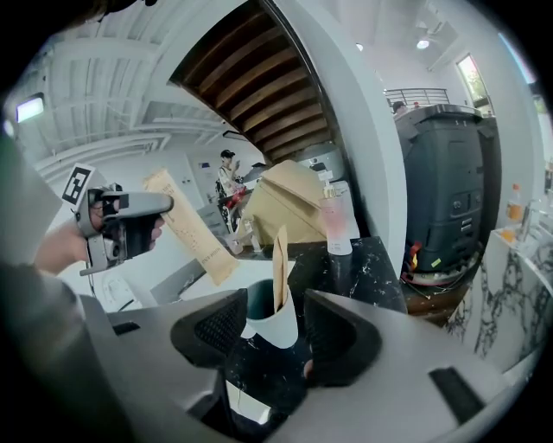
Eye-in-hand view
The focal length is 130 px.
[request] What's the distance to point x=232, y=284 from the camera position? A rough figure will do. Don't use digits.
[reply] Forty-five centimetres.
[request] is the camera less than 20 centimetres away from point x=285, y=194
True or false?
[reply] False.
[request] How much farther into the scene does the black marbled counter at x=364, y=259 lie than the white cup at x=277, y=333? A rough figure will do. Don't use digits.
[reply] Eighteen centimetres.
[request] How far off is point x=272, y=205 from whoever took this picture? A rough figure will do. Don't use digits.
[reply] Fifty-two centimetres.
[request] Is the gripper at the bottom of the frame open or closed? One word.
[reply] Open
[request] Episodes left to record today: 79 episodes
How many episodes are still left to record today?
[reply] There are 79 episodes left to record today.
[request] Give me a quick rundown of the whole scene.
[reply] A wrist-style fisheye view looks over a black marbled counter with a white cup, a bottle of pinkish liquid and a large tan object behind them. On the left, a hand holds a gripper device next to a long brown paper packet. The background has the underside of wooden stairs, a person, a white ceiling and a big dark bin on the right.
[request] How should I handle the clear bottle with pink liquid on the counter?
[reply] Grip it gently around the body and keep it upright so the liquid doesn't spill.
